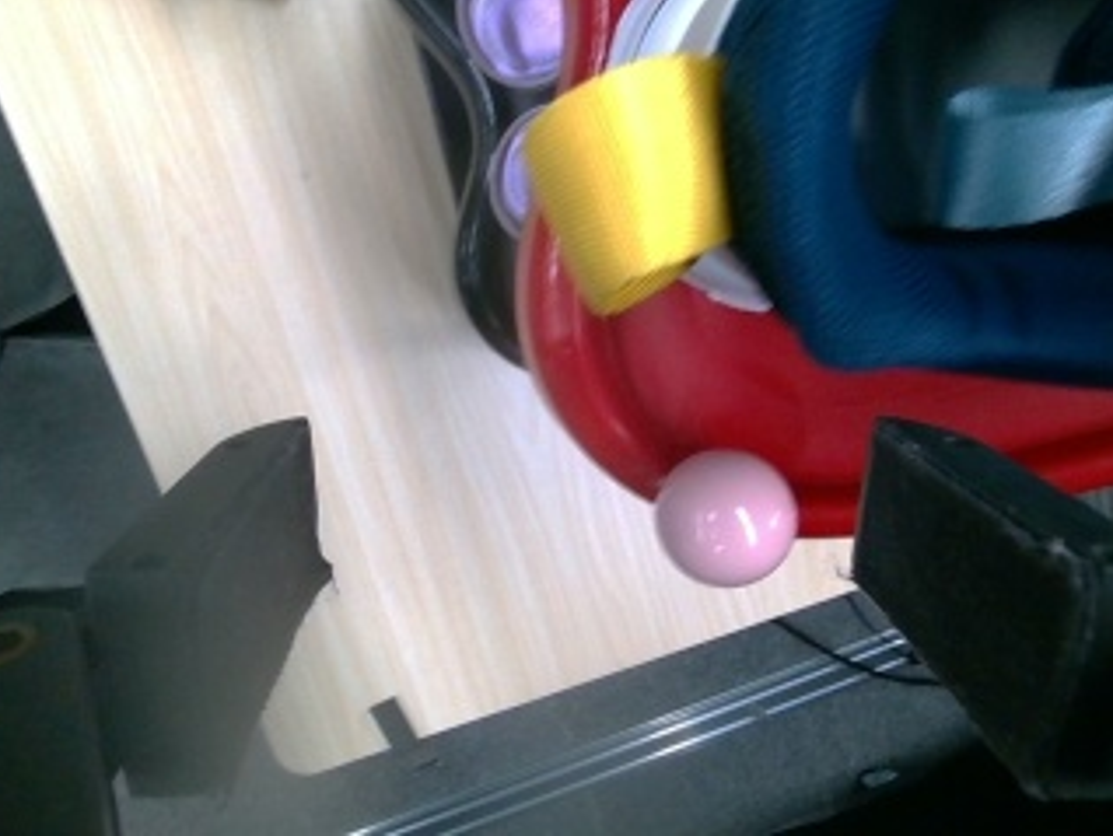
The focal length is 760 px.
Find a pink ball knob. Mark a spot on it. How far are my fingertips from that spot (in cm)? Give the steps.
Where the fingertips would meet: at (580, 459), depth ≈ 11.2 cm
Pink ball knob: at (726, 515), depth ≈ 16.4 cm
Ahead = object depth - fingertip depth = 16.4 - 11.2 = 5.2 cm
Right of the fingertips ≈ 3.6 cm
Down from the fingertips ≈ 1.5 cm
Distance = sqrt(ahead^2 + right^2 + down^2) = sqrt(5.2^2 + 3.6^2 + 1.5^2) = 6.5 cm
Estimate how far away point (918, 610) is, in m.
0.087
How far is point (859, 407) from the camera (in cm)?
18.0
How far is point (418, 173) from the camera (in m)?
0.466
